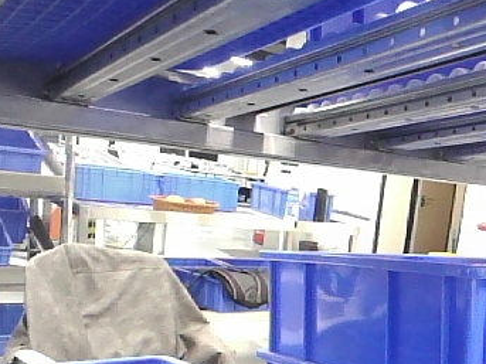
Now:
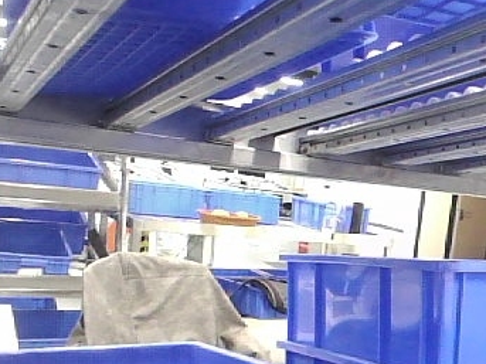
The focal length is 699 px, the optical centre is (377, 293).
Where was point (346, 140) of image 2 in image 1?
[344, 120]
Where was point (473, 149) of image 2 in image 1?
out of view
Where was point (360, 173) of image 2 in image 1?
[353, 158]
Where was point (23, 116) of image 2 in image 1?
out of view
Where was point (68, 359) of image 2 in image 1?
out of view
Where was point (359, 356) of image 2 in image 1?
out of view
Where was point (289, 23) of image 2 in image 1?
out of view
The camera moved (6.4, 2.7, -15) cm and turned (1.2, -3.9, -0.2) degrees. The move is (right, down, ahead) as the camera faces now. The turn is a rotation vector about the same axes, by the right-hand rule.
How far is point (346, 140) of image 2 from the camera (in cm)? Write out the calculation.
Same point in image 1: (344, 120)
Lens distortion: small
Corrected for the turn = (344, 120) rotated by (-1.2, 3.9, 0.2) degrees = (392, 136)
Shift in x = 392 - 346 = 46 px
Pixels from centre = 392 - 377 = 15 px
Depth = (focal length * move right - pixels from centre * move ahead) / shift = (699 * 6.4 - 15 * (-15)) / 46 = (4473.6 - (-225)) / 46 = 4698.6 / 46 = 102.1 cm
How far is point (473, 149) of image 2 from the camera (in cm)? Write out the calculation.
Same point in image 1: out of view, so can't triangulate
Depth by eye ≈ 103.3 cm
